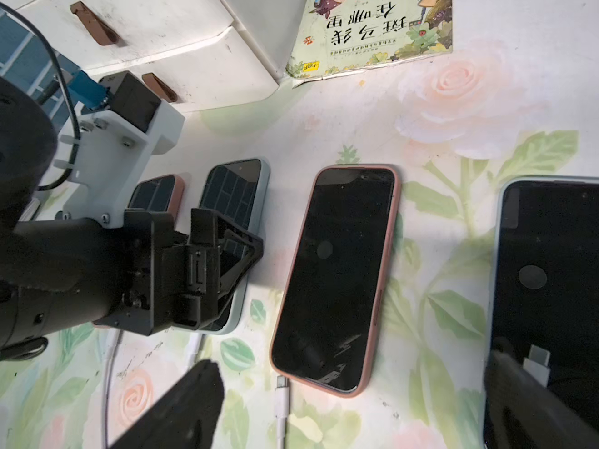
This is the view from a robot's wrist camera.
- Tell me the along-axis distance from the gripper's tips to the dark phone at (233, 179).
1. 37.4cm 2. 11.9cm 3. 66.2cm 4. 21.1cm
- 4. 21.1cm
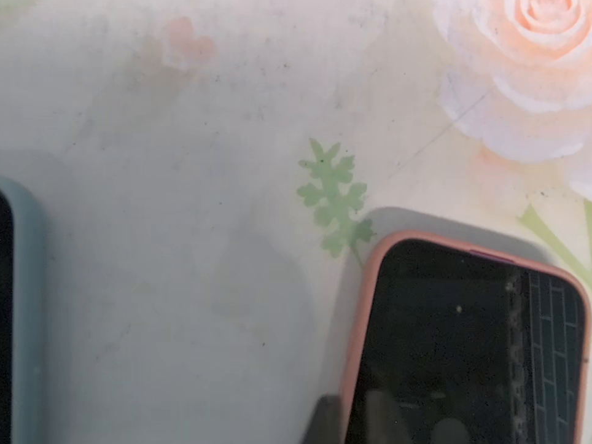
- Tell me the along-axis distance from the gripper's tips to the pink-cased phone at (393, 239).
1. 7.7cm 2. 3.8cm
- 2. 3.8cm
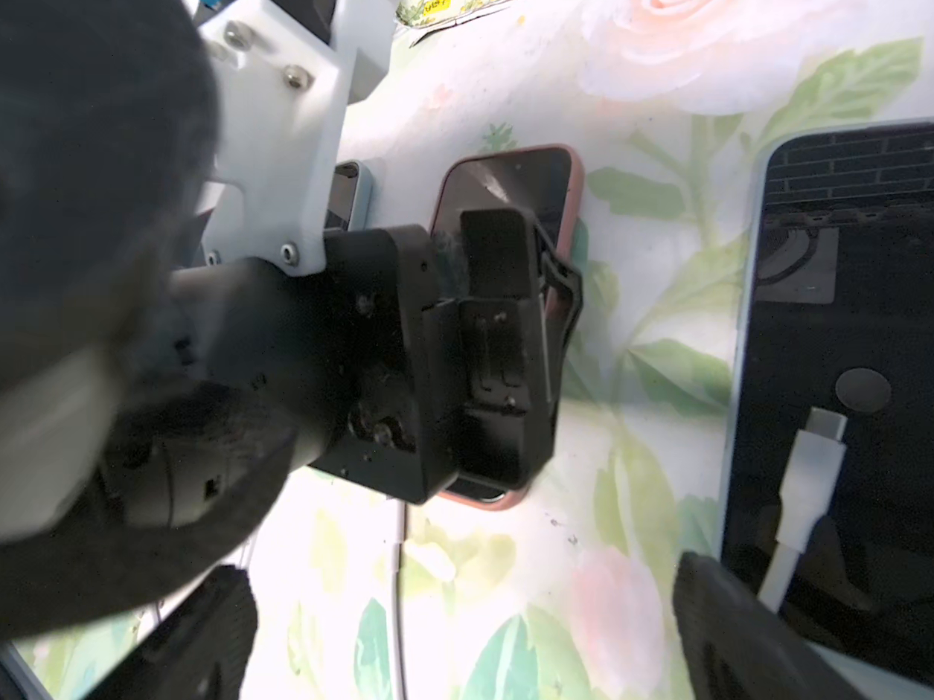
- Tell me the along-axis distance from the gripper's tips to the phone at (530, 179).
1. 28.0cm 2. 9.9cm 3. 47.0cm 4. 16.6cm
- 4. 16.6cm
